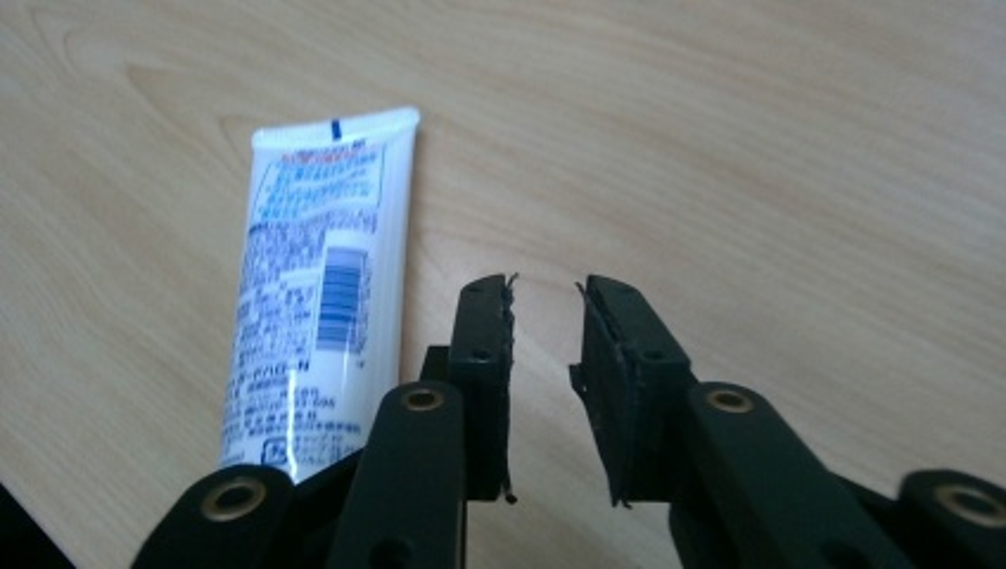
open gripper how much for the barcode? About 1.1 cm.
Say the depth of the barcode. The depth is 14.0 cm.
